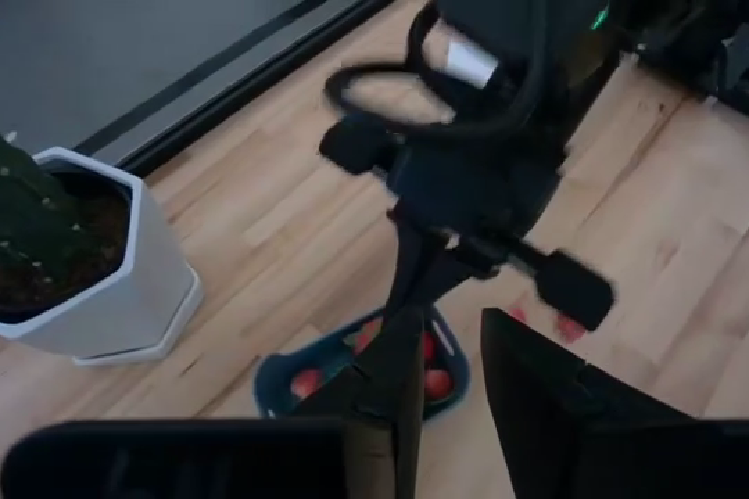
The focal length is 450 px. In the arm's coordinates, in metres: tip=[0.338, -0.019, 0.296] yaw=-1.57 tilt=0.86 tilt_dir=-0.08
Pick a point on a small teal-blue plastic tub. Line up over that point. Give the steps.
Small teal-blue plastic tub: pixel (326, 355)
Where the gripper would land: (391, 453)
Gap right in the picture ≈ -0.058 m
Gap up in the picture ≈ 0.074 m
Picture right, in the arm's axes = (cos(yaw), sin(yaw)) = (cos(-1.57), sin(-1.57)) = (0.001, -1.000)
Picture up, in the arm's axes = (-sin(yaw), cos(yaw)) = (1.000, 0.001)
Move = gap right × picture right + gap up × picture up = -0.058 × (0.001, -1.000) + 0.074 × (1.000, 0.001) = (0.074, 0.058) m
Target = tip + move = (0.338, -0.019) + (0.074, 0.058) = (0.412, 0.039) m
Distance to move = √(0.074² + 0.058²) = 0.094 m
Lined up before moving (within 0.02 m)? 0.094 ≥ 0.02, so no
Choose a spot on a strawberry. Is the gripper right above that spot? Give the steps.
Strawberry: pixel (437, 381)
Where the gripper would land: (391, 453)
Gap right in the picture ≈ 0.036 m
Gap up in the picture ≈ 0.052 m
Picture right, in the arm's axes = (cos(yaw), sin(yaw)) = (cos(-1.57), sin(-1.57)) = (0.001, -1.000)
Picture up, in the arm's axes = (-sin(yaw), cos(yaw)) = (1.000, 0.001)
Move = gap right × picture right + gap up × picture up = 0.036 × (0.001, -1.000) + 0.052 × (1.000, 0.001) = (0.052, -0.036) m
Target = tip + move = (0.338, -0.019) + (0.052, -0.036) = (0.390, -0.055) m
Distance to move = √(0.052² + (-0.036)²) = 0.063 m
Lined up (within 0.02 m)? 0.063 ≥ 0.02, so no
